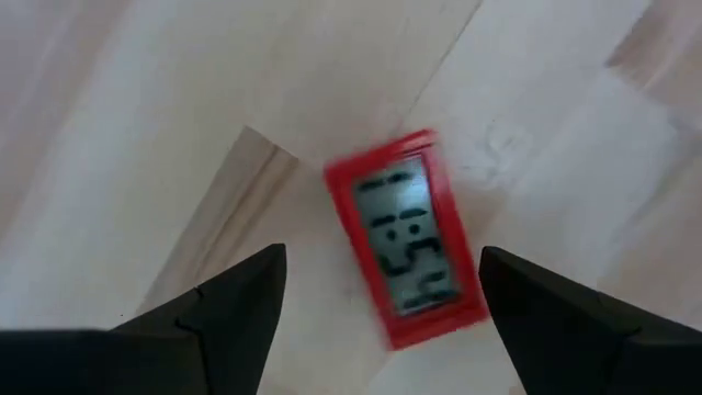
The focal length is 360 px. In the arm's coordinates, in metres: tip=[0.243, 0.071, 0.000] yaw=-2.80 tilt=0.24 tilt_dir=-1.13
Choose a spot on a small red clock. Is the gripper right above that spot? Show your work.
Small red clock: at (408, 237)
Where the gripper would land: (385, 259)
Error right in the picture ~ 0.007 m
Error up in the picture ~ 0.007 m
Picture right, in the arm's axes = (cos(yaw), sin(yaw)) = (cos(-2.80), sin(-2.80)) = (-0.942, -0.335)
Picture up, in the arm's axes = (-sin(yaw), cos(yaw)) = (0.335, -0.942)
Move = error right * picture right + error up * picture up = 0.007 * (-0.942, -0.335) + 0.007 * (0.335, -0.942) = (-0.004, -0.009) m
New position = tip + move = (0.243, 0.071) + (-0.004, -0.009) = (0.239, 0.062) m
Length of the move = sqrt((-0.004)**2 + (-0.009)**2) = 0.010 m
Lined up (within 0.02 m)? 0.010 < 0.02, so yes
